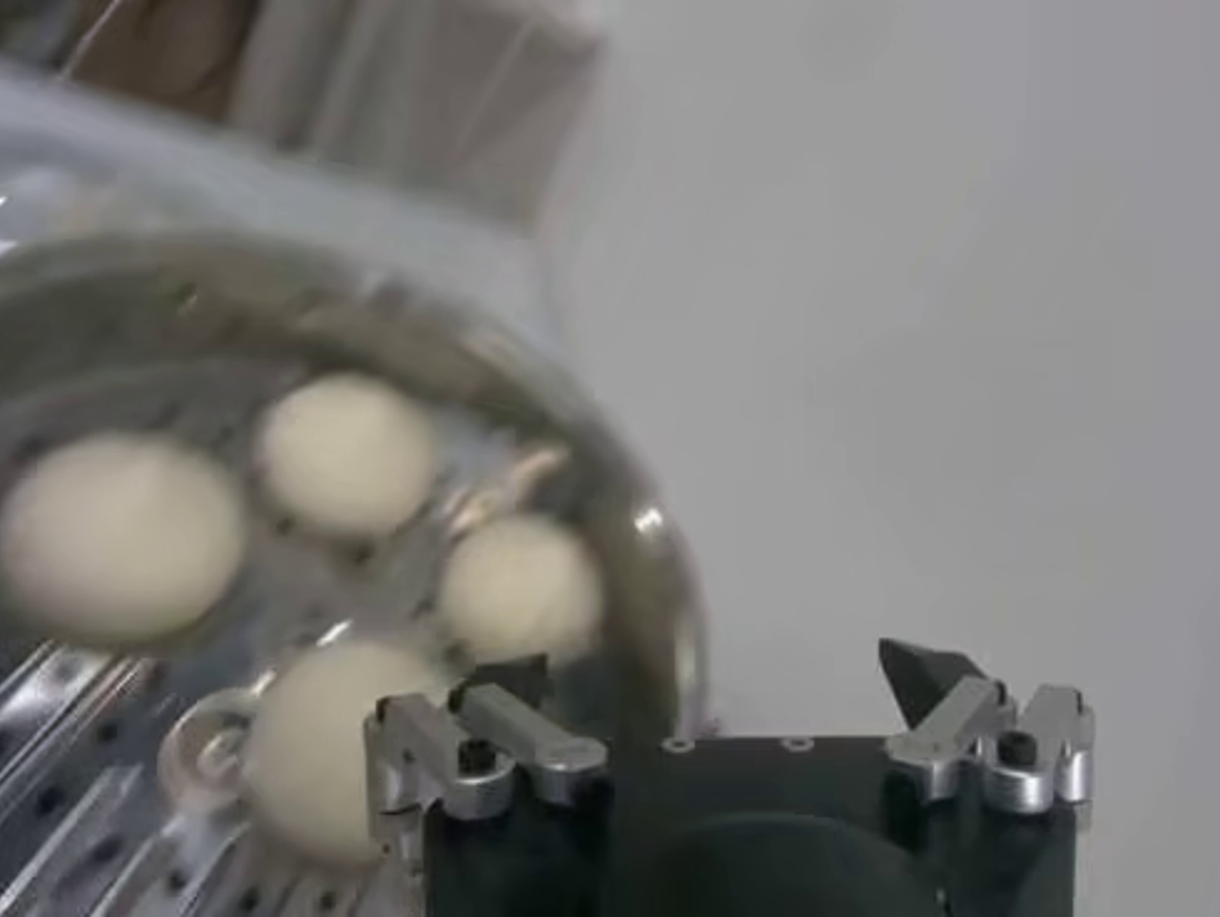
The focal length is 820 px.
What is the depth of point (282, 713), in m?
0.279
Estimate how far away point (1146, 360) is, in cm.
42.6
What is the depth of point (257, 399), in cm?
37.5
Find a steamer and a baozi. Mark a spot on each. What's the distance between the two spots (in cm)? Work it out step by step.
Steamer: pixel (656, 599), depth ≈ 37.3 cm
Baozi: pixel (115, 539), depth ≈ 27.4 cm
Offset in the image plane ≈ 18.2 cm
Depth offset = 37.3 - 27.4 = 9.9 cm
Distance = √(offset in the image plane² + depth offset²) = √(18.2² + 9.9²) = 20.7 cm
